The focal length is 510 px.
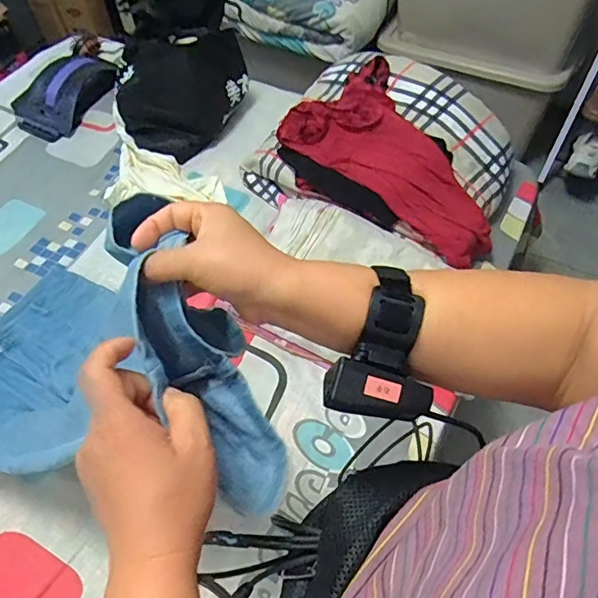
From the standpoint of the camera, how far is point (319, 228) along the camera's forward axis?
1048 mm

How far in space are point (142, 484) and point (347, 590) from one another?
161 millimetres

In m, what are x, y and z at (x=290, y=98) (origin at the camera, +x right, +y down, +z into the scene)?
(-0.026, -0.599, 1.518)

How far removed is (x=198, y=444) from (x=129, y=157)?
47.27 inches

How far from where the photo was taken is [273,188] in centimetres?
124.1

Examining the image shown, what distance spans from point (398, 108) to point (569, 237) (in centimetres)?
110.6

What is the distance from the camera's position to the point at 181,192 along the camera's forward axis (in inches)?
49.05

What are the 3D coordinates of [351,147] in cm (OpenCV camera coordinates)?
(11.2, -32.0, 107.2)

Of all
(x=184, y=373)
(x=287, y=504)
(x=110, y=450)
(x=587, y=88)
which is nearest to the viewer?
(x=110, y=450)

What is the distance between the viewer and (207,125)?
1.360 metres

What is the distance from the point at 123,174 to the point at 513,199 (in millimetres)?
985

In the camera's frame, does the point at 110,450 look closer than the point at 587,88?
Yes

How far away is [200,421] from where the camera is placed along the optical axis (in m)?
0.314

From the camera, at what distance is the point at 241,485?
16.69 inches

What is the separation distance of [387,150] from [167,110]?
23.01 inches

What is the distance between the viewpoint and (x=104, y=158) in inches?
55.82

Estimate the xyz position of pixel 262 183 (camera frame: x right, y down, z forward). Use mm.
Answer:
(-90, -286, 1253)

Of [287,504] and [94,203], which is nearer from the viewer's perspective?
[287,504]

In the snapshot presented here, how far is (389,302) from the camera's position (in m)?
0.330

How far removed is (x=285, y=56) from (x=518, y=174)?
1.159m

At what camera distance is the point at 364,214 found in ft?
3.558

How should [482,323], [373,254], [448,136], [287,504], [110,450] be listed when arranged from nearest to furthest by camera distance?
[110,450] < [482,323] < [287,504] < [373,254] < [448,136]

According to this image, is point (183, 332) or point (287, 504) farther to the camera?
point (287, 504)
